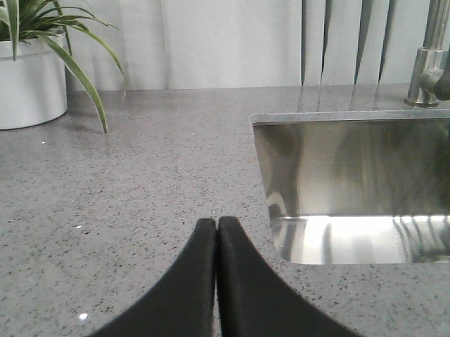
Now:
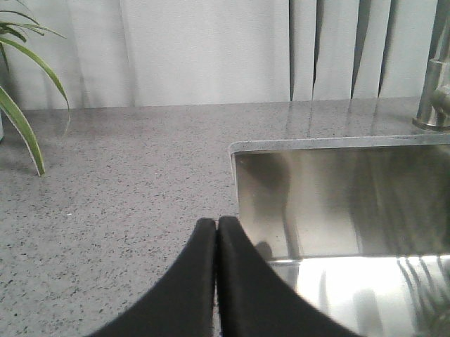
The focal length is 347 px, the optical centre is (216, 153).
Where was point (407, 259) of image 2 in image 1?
[401, 218]
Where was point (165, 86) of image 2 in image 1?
[195, 72]
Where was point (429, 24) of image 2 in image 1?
[422, 20]
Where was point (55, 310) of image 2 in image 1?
[135, 204]
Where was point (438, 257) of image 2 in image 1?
[428, 217]
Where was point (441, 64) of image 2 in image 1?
[427, 51]
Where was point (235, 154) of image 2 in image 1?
[254, 124]
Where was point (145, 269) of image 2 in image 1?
[192, 185]
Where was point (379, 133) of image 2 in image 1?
[374, 109]
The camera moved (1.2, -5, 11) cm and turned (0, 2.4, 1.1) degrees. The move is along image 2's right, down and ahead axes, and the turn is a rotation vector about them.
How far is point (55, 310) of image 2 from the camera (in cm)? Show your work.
Same point in image 1: (135, 204)
Lens distortion: small
Corrected for the turn = (135, 204) rotated by (0, -2.4, -1.1) degrees = (121, 206)
Shift in y = 206 - 310 = -104 px
Pixels from centre = 206 - 153 = 53 px
Depth = (focal length * move down - pixels from centre * move ahead) / shift = (347 * (-5) - 53 * 11) / (-104) = (-1735 - 583) / (-104) = -2318 / (-104) = 22.3 cm
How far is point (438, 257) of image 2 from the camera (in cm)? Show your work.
Same point in image 1: (428, 217)
Lens distortion: small
Corrected for the turn = (428, 217) rotated by (0, -2.4, -1.1) degrees = (410, 212)
Shift in y = 212 - 257 = -45 px
Pixels from centre = 212 - 153 = 59 px
Depth = (focal length * move down - pixels from centre * move ahead) / shift = (347 * (-5) - 59 * 11) / (-45) = (-1735 - 649) / (-45) = -2384 / (-45) = 53.0 cm
